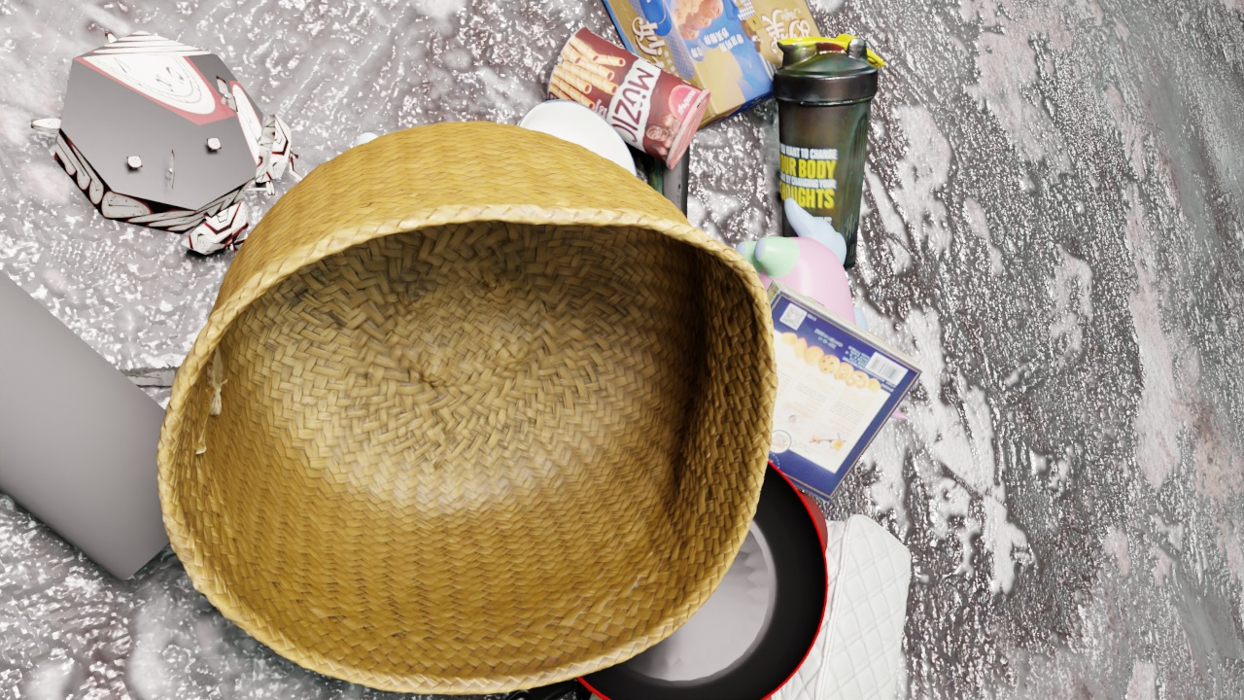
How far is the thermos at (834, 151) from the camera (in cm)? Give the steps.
Edge pixels: (874, 52), (844, 265)
True span parallel to the image plane ≈ 20.6 cm
Apparent span = √((874 − 844)² + (265 − 52)²) = 215 px
Focal length ≈ 890 px
Distance from the camera = focal length × true span ÷ apparent span = 890 × 20.6 ÷ 215 = 85.3 cm
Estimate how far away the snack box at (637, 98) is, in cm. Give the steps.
Edge pixels: (556, 61), (694, 132)
True span parallel to the image plane ≈ 13.1 cm
Apparent span = √((694 − 556)² + (132 − 61)²) = 155 px
Distance from the camera = focal length × true span ÷ apparent span = 890 × 13.1 ÷ 155 = 75.2 cm
